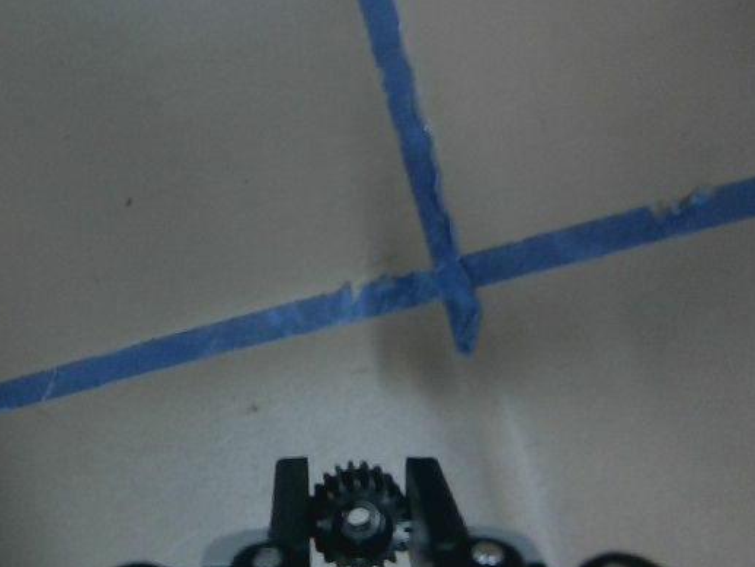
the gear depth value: 15.3 cm.
